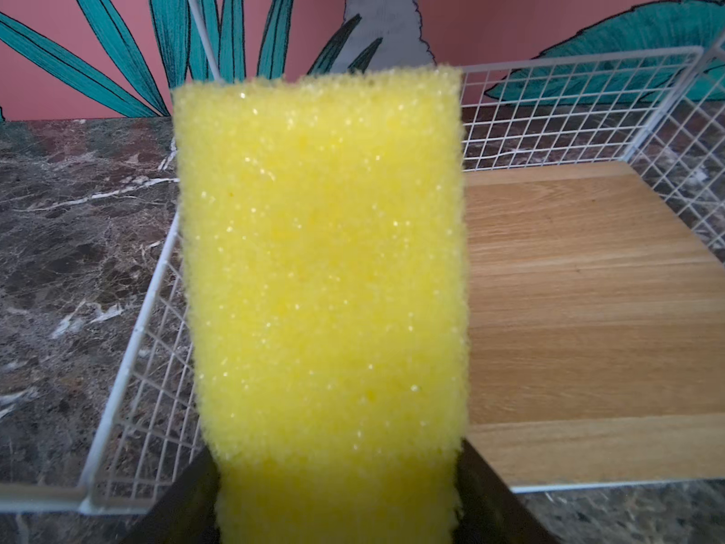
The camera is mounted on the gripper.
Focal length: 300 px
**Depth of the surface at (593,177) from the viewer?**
243 millimeters

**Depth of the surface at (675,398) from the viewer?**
158 millimeters

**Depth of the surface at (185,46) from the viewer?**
301 millimeters

